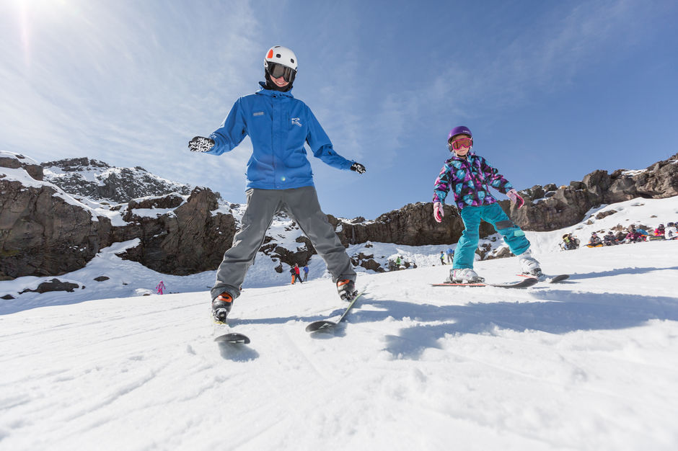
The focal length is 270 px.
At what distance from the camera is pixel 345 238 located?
3553 centimetres

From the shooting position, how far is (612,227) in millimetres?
27594

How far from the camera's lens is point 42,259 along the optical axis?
18.8m

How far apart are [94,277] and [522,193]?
160ft

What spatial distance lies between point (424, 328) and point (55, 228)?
27.6 metres

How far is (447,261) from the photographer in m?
22.9

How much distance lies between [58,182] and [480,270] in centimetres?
11201

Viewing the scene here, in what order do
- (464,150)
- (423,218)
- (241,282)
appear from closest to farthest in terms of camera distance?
(241,282) → (464,150) → (423,218)

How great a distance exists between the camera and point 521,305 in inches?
67.4

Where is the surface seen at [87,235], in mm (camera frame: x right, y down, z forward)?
(-19434, 753, 20734)

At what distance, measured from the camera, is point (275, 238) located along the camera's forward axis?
1303 inches

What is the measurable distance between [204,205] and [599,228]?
41.5 m

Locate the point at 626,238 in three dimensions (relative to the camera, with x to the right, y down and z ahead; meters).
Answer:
(15.20, 0.71, 14.18)

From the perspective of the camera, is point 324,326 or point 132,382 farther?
point 324,326

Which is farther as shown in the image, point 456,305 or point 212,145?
point 212,145

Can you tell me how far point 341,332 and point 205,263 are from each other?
1138 inches

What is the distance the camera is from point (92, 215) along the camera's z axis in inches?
844

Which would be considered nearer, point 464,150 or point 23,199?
point 464,150

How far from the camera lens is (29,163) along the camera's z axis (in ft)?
68.6

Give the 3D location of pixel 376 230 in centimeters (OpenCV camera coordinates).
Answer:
(526, 75, 3728)

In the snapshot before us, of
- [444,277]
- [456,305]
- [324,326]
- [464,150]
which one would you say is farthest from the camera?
[444,277]

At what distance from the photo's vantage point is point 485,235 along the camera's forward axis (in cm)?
3484

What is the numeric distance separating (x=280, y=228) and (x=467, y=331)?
38.3 metres
